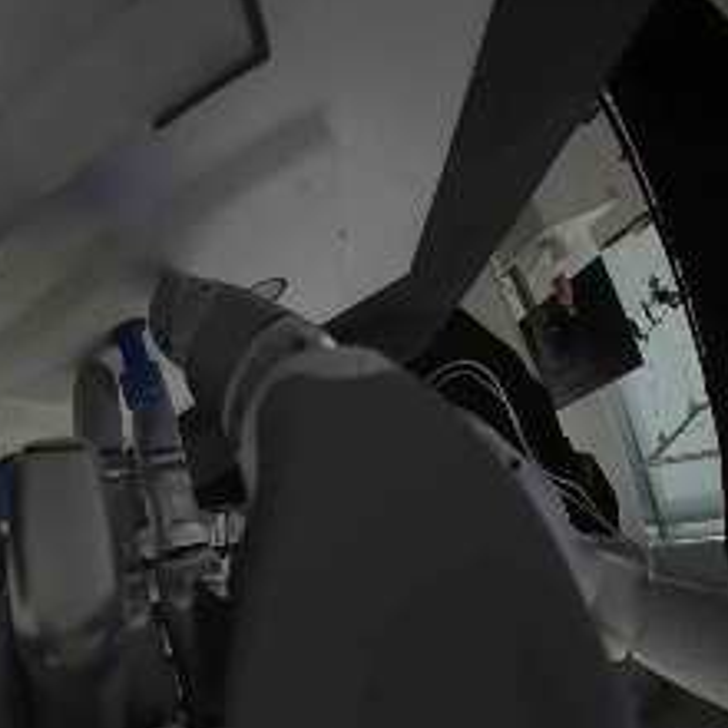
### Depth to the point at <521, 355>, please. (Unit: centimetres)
148.3 cm

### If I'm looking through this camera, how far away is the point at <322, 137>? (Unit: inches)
4.2 in

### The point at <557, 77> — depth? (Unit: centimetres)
15.7 cm

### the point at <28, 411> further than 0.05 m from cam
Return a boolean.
True

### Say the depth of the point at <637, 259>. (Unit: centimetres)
267.9 cm

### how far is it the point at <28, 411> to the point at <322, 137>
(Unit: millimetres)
120 mm

